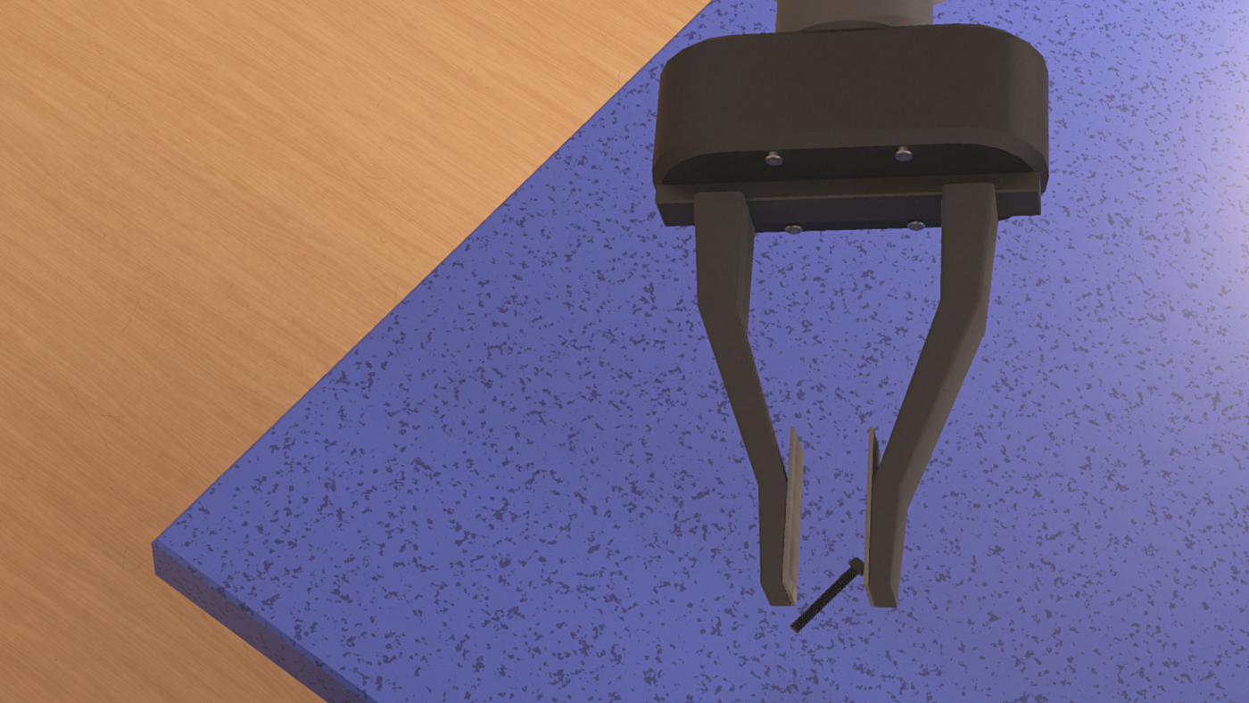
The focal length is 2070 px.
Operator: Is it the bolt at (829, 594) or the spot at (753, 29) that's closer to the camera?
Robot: bolt at (829, 594)
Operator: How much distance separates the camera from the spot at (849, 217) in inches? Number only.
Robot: 22.0
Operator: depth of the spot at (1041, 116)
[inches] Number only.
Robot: 21.4
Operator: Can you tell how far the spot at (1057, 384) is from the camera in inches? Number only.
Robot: 36.2
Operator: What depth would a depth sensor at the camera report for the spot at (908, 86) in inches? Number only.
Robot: 21.2
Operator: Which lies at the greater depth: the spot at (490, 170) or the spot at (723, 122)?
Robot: spot at (490, 170)
